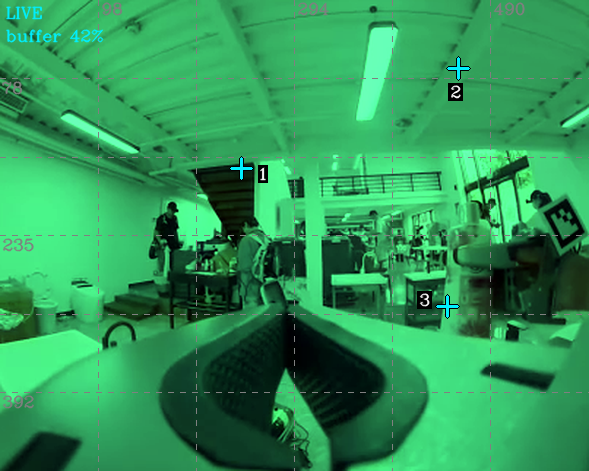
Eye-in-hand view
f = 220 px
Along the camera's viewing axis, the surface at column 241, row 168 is 3.96 m out.
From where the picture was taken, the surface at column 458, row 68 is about 1.40 m away.
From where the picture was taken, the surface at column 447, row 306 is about 0.26 m away.
